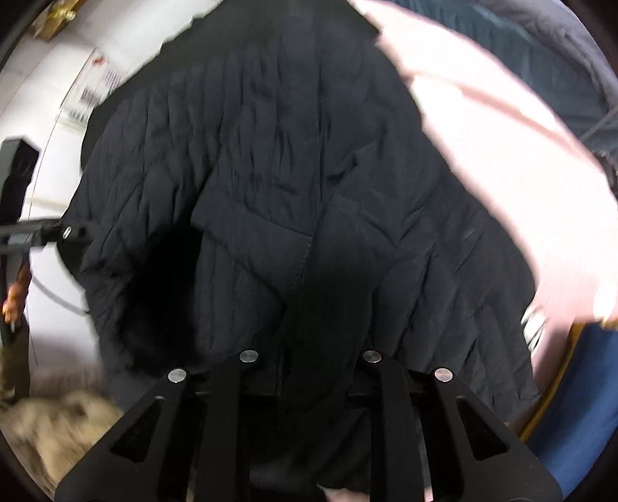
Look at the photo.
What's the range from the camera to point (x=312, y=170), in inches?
It's about 5.6 in away.
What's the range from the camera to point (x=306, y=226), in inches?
It's about 5.7 in away.
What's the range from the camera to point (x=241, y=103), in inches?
It's about 6.3 in away.
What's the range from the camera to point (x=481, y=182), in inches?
It's about 6.9 in away.
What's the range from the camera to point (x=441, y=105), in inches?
It's about 7.4 in away.
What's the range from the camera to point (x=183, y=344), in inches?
It's about 5.3 in away.
